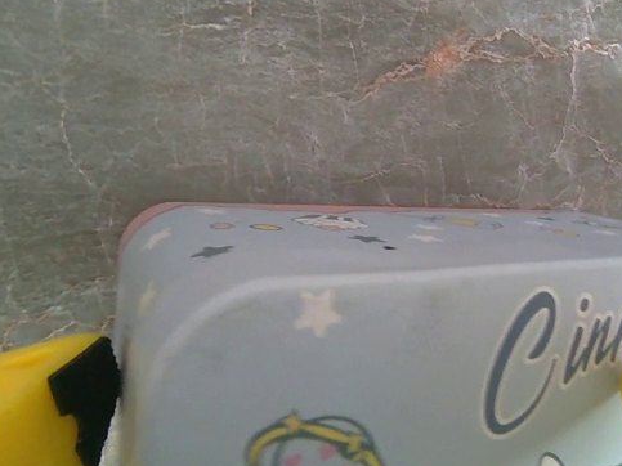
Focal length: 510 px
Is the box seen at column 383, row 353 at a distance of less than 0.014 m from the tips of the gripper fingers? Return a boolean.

false

